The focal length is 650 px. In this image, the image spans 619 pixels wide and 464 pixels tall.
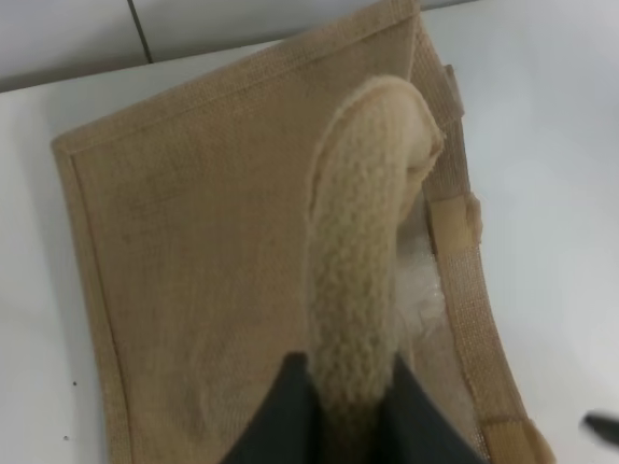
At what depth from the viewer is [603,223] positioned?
15.94 inches

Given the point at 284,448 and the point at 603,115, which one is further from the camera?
the point at 603,115

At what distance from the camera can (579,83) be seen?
422 millimetres

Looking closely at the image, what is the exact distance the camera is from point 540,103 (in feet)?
1.371

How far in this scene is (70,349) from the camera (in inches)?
16.46

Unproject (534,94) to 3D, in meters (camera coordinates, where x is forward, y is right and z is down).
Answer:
(0.419, 0.144, -0.088)

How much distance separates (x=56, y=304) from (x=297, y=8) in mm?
254

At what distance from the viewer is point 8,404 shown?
41.1 cm

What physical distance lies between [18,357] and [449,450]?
1.277ft

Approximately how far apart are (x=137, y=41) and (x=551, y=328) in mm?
336

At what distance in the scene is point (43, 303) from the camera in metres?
0.423

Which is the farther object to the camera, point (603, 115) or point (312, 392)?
point (603, 115)

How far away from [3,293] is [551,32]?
39.1 centimetres

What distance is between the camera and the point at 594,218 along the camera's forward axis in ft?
1.329

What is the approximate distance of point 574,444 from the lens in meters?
0.376

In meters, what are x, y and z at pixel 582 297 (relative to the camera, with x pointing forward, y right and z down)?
(0.394, 0.166, 0.040)

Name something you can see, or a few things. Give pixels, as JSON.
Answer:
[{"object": "beige handle", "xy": [366, 226]}]
